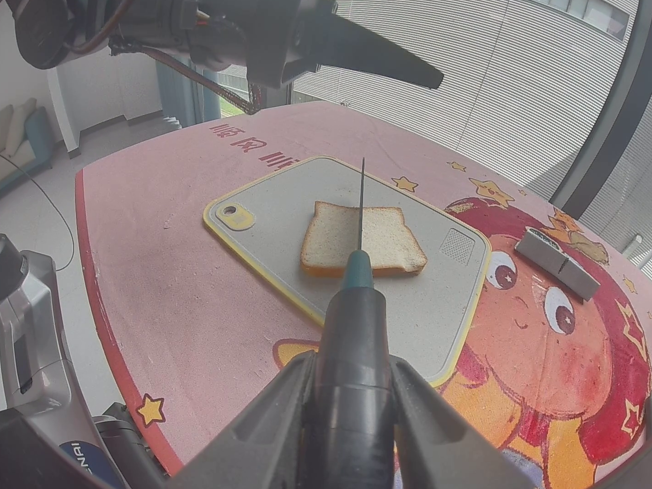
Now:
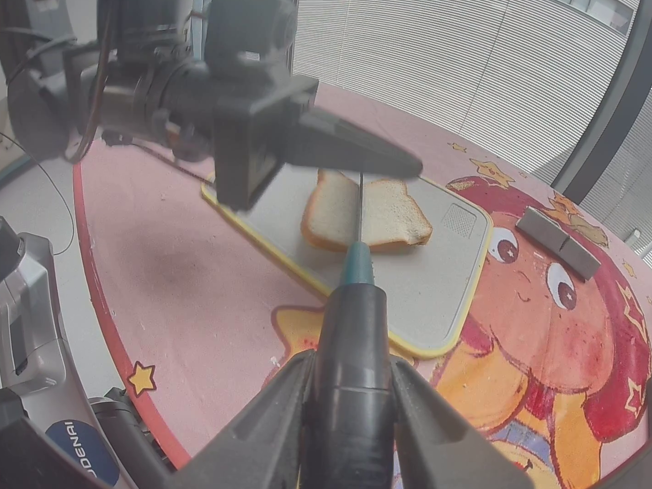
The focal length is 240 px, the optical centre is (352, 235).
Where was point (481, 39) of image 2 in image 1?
[480, 51]
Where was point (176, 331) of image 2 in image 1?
[182, 364]
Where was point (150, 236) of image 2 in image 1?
[153, 267]
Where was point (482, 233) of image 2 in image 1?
[480, 259]
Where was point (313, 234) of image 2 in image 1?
[310, 265]
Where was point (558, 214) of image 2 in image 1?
[558, 233]
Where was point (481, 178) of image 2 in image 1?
[480, 200]
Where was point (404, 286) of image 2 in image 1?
[401, 315]
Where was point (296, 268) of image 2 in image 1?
[295, 301]
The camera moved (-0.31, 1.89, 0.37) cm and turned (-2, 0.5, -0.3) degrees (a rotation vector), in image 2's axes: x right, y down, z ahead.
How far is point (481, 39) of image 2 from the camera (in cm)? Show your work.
In image 1: (480, 51)
Lens distortion: too large to triangulate
Depth by eye: about 60.2 cm
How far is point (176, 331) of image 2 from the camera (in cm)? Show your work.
In image 1: (182, 364)
Lens distortion: too large to triangulate
Depth by eye: about 11.8 cm
